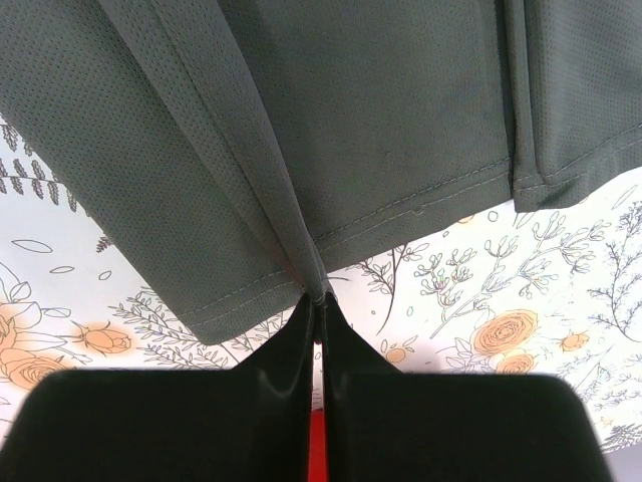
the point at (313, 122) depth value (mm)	132
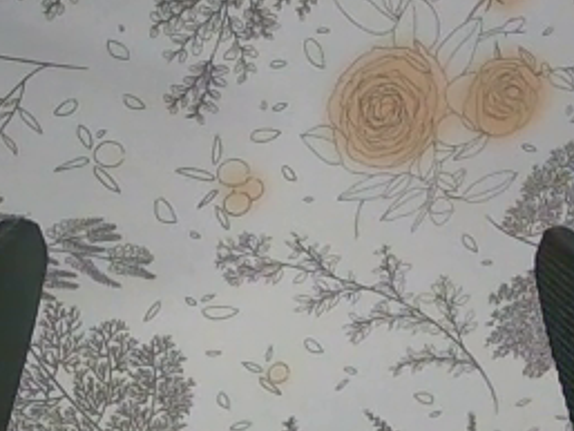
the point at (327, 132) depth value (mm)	262
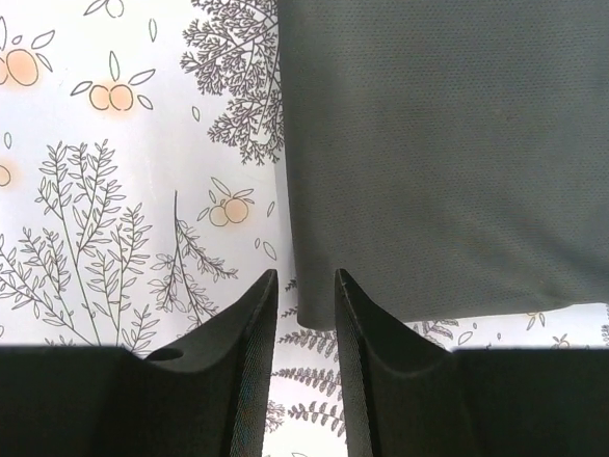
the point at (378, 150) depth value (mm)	163
